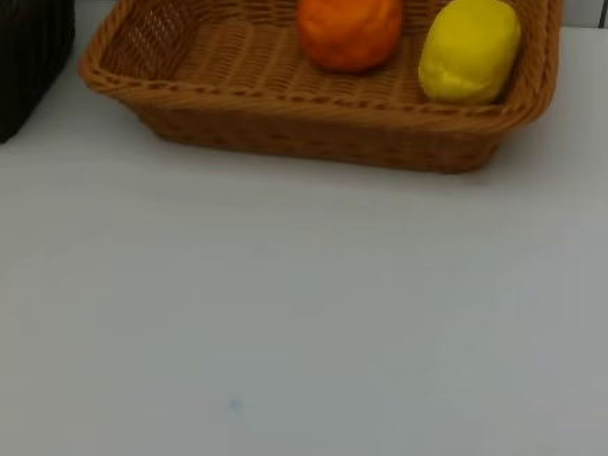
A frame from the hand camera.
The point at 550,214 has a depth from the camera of 0.521 m.
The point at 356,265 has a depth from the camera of 0.502 m.
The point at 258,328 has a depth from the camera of 0.473 m.
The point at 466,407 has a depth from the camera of 0.426 m.
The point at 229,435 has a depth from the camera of 0.425 m.
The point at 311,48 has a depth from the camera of 0.590 m.
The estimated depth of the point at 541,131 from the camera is 0.577 m.
